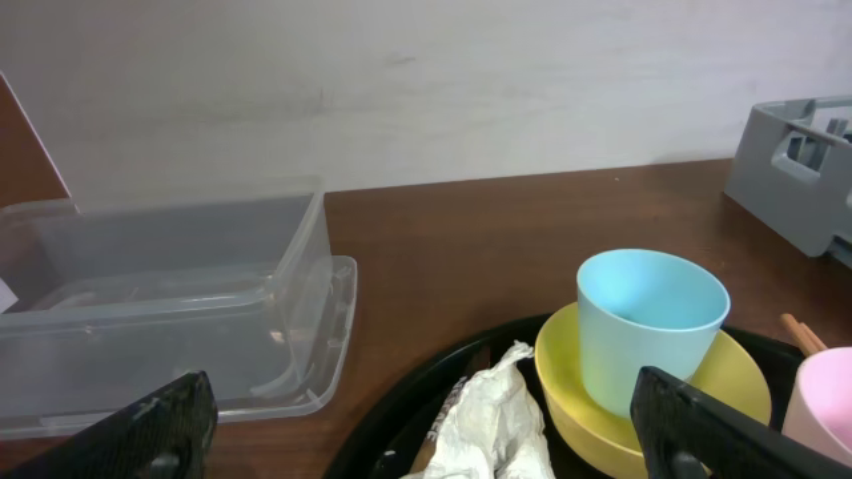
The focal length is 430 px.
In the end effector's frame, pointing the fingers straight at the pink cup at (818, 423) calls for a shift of 17 cm right and 8 cm down.
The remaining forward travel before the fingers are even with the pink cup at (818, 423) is 6 cm.
